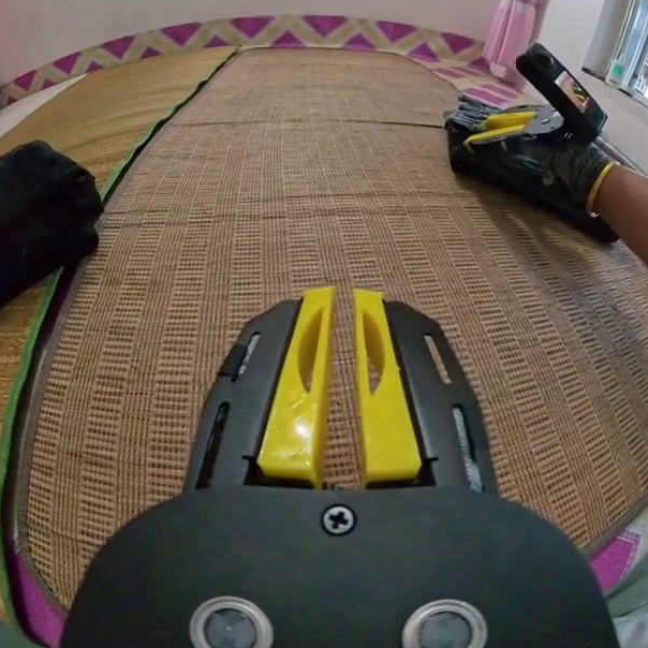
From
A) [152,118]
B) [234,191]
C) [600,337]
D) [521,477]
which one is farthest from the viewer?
[152,118]

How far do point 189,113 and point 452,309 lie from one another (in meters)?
0.748

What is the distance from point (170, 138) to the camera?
50.8 cm

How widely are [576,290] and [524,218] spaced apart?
153 mm

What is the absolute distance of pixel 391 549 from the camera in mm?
46

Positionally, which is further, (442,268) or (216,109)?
(216,109)

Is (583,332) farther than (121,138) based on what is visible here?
No

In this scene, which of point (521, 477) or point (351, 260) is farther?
point (351, 260)

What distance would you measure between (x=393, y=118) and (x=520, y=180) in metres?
0.357

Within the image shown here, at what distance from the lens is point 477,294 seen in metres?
0.320

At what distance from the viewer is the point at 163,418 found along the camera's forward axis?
0.787 ft

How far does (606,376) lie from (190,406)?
450mm

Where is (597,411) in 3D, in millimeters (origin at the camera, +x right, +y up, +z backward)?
(293, -107, -240)

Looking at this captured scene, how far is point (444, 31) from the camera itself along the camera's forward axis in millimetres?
1160

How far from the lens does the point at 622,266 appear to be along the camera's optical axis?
0.365 m

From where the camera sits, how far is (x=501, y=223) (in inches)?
15.54

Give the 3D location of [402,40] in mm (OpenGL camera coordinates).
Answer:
(433, 1653, -1232)

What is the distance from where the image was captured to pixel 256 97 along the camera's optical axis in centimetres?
66.3

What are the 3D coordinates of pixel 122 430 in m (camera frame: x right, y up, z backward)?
(-0.178, -0.098, -0.230)

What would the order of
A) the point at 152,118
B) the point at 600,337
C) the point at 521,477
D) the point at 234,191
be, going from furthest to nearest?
the point at 152,118, the point at 234,191, the point at 600,337, the point at 521,477

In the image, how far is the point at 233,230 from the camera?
0.361 m

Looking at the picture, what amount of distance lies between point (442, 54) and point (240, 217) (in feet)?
6.359

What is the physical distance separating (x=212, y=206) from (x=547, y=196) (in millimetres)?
561
